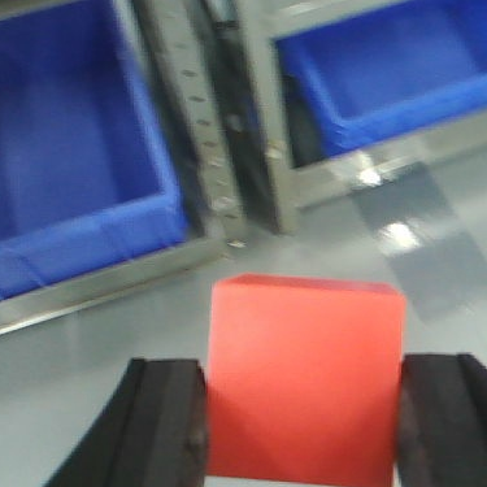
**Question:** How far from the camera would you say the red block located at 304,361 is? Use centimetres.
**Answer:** 11.3 cm.

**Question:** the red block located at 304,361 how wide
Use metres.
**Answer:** 0.034 m.

